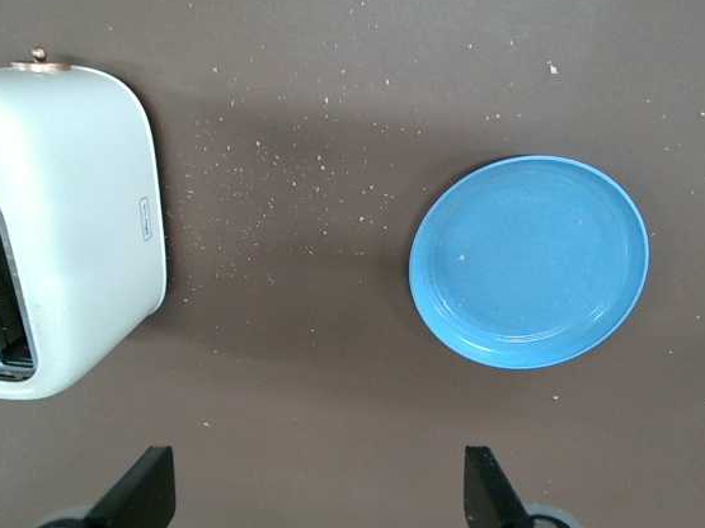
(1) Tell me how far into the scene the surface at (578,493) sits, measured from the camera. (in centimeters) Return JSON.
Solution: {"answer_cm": 54.0}
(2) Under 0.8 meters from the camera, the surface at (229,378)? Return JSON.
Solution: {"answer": true}
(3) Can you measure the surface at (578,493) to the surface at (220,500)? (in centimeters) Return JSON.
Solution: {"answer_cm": 42.2}
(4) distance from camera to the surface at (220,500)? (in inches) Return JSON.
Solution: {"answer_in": 23.7}
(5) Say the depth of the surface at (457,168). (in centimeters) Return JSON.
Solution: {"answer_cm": 41.6}
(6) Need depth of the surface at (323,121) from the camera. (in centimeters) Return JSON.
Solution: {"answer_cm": 41.3}
